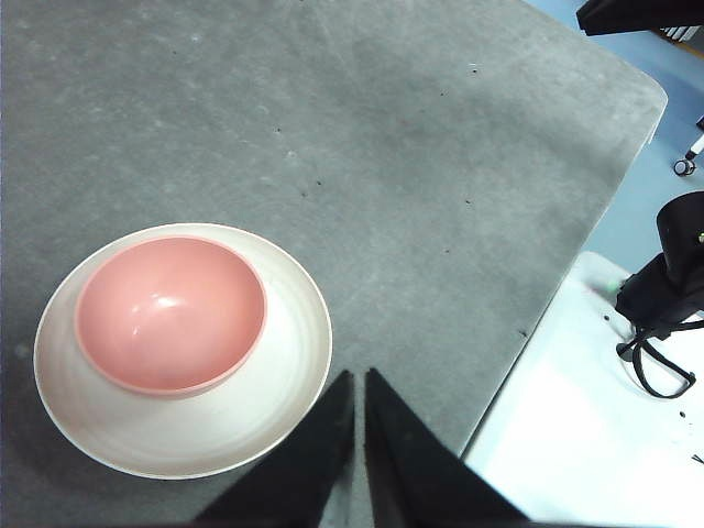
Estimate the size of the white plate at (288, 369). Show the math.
Physical span ≈ 20.2 cm
Edge pixels: (182, 223), (182, 479)
Apparent span = 479 − 223 = 256 px
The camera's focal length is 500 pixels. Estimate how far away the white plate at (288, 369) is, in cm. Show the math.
Distance = focal length × physical span / apparent span = 500 × 20.2 / 256 = 39.5 cm
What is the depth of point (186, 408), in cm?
35.5
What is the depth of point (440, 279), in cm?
47.9
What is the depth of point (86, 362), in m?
0.34
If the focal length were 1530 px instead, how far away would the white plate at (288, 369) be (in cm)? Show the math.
Distance = focal length × physical span / apparent span = 1530 × 20.2 / 256 = 120.7 cm
